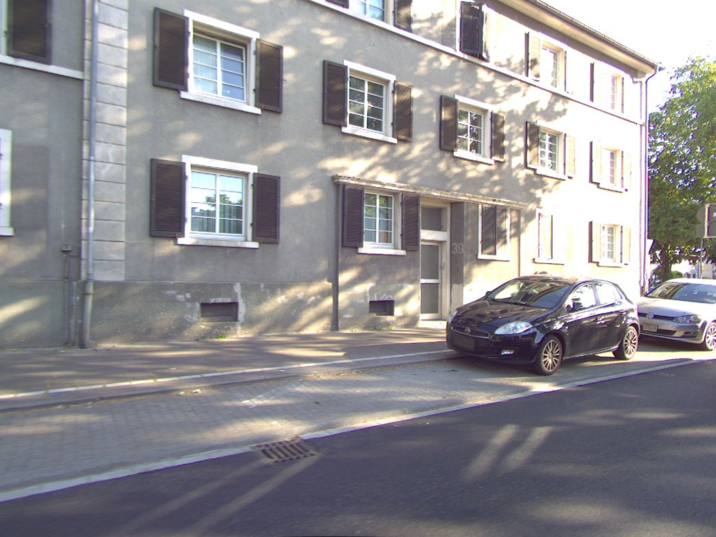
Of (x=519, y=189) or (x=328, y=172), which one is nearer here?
(x=328, y=172)

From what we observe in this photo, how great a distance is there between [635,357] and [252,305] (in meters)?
7.47

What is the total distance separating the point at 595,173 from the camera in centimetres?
1705

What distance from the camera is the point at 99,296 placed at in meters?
7.79

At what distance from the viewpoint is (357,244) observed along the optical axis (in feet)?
35.4

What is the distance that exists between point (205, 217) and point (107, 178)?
2.07 meters

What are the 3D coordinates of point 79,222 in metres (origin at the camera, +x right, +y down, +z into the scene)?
(-4.98, -0.79, 7.62)

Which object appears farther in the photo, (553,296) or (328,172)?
(328,172)

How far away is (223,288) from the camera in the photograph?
902cm

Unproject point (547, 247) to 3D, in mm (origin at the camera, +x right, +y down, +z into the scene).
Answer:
(6372, -689, 15326)

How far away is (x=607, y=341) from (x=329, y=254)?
5.94 metres

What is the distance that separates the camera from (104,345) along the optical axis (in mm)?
7521

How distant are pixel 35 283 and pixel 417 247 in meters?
8.92

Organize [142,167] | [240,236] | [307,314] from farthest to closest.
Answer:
[307,314], [240,236], [142,167]

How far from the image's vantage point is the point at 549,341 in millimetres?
7153

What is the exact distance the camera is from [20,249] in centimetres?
726

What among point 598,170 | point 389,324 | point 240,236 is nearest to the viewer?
point 240,236

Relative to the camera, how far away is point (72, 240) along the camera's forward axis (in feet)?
25.2

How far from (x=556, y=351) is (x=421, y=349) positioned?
2206mm

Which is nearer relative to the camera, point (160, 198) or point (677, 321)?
point (160, 198)

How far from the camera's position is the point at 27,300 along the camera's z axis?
23.9ft

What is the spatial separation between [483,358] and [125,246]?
6.80 meters

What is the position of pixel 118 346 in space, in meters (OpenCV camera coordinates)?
(-4.22, 1.32, 7.53)
